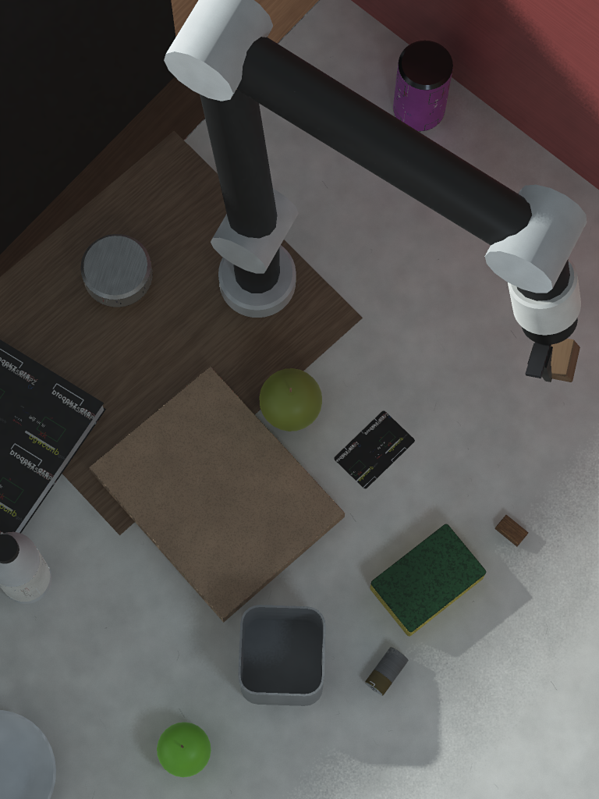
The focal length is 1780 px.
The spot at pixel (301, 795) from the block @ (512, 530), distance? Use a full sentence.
The segment joining the spot at pixel (301, 795) and the block @ (512, 530) has a length of 0.39 m.

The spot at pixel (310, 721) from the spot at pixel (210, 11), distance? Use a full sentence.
The segment joining the spot at pixel (310, 721) and the spot at pixel (210, 11) has a length of 0.84 m.

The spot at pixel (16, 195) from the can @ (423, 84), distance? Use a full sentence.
The segment joining the spot at pixel (16, 195) and the can @ (423, 84) has a length of 0.92 m.

